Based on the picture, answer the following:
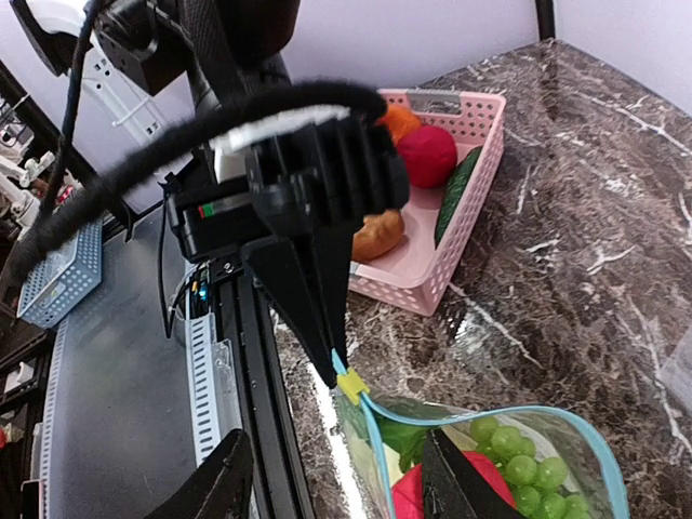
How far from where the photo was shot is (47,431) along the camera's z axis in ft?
1.510

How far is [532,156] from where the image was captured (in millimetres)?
439

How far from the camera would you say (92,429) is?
43.0 centimetres

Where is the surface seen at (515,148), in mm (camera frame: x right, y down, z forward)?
(249, -154, 457)

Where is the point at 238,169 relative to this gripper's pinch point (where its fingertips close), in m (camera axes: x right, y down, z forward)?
(-0.044, -0.092, 0.065)

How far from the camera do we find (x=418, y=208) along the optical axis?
450 millimetres

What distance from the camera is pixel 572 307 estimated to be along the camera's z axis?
31.1 centimetres

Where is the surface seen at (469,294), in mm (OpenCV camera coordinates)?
(138, 36, 365)

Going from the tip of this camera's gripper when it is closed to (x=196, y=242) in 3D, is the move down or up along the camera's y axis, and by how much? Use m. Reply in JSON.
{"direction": "up", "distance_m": 0.059}

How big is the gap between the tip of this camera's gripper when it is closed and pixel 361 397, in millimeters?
59

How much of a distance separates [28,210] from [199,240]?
1.308 metres

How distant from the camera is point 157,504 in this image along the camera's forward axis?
13.13 inches

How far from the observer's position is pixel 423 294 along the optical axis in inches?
12.73

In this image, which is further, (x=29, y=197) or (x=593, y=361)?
(x=29, y=197)

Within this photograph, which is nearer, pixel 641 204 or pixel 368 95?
pixel 368 95

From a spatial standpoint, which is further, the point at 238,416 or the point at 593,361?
the point at 238,416

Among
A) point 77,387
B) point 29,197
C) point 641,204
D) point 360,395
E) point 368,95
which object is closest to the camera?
point 368,95

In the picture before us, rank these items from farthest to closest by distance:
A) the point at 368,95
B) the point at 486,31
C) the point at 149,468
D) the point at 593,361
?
the point at 486,31
the point at 149,468
the point at 593,361
the point at 368,95

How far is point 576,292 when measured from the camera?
0.318 meters

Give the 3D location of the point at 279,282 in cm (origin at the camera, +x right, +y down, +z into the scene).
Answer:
(-2.3, 0.9, 15.1)

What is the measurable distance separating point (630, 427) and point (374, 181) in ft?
1.075

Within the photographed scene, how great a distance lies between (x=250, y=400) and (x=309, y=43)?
1.900 ft

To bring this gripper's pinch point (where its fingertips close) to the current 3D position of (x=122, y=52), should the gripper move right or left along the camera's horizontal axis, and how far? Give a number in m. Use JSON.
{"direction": "left", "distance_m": 0.122}

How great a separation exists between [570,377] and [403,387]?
15.8 centimetres

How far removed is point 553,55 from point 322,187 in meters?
0.746

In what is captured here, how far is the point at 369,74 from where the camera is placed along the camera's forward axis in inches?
25.73

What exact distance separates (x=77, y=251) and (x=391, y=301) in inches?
23.65
